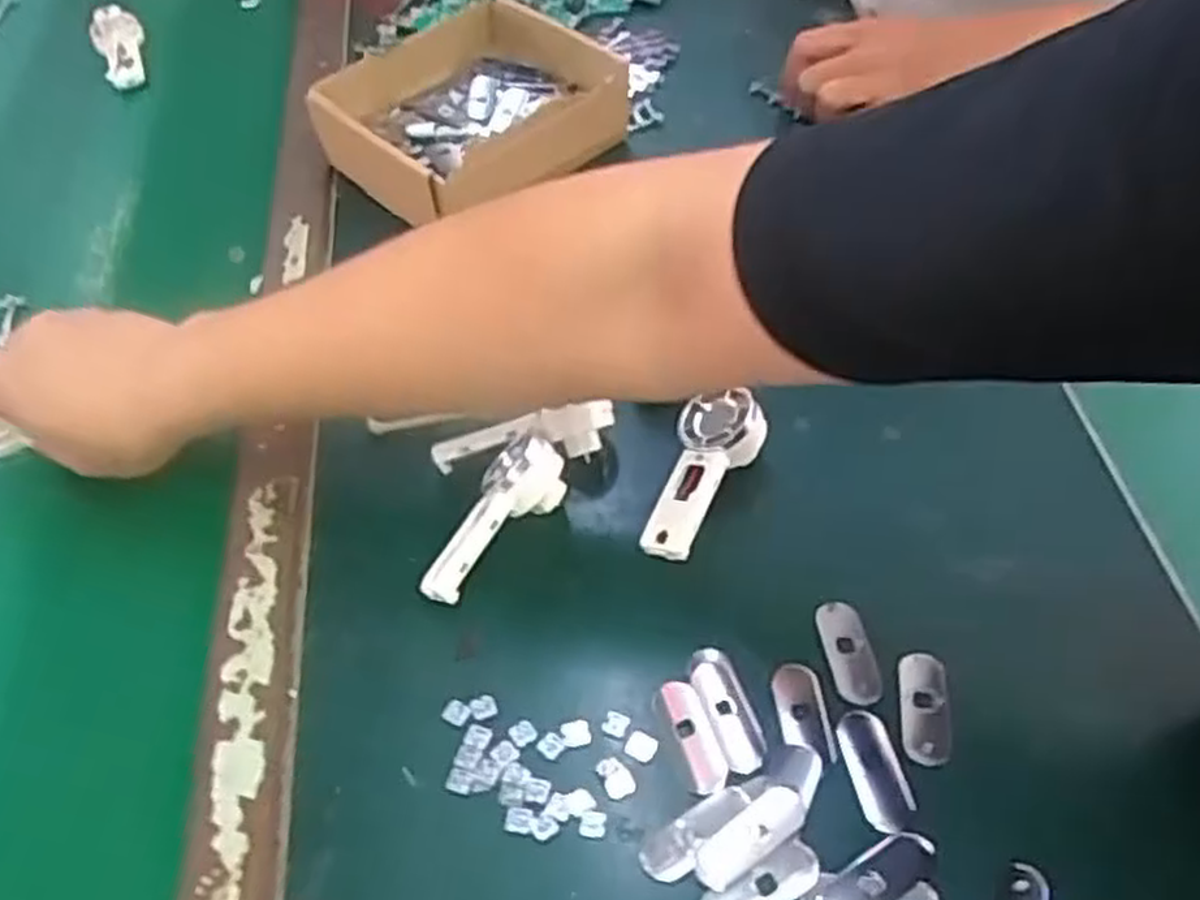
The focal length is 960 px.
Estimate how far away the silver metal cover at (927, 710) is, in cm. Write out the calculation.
Opposite edges: (922, 652), (926, 768)
Actual size ~ 4.9 cm
Apparent size = sqrt((926 - 922)**2 + (768 - 652)**2) = 116 px
Depth = focal length * actual size / apparent size = 960 * 4.9 / 116 = 40.6 cm
